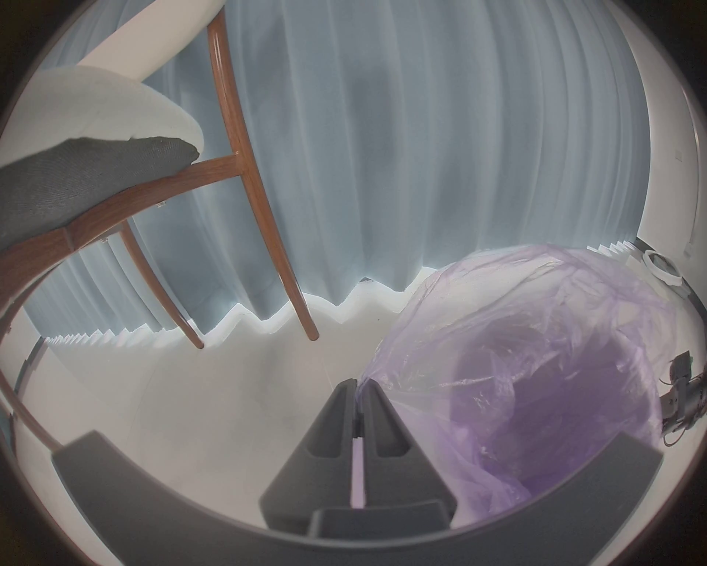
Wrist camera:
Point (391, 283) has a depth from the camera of 51 cm.
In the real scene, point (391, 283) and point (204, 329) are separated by 55 cm, point to point.
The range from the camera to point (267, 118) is 31 cm.
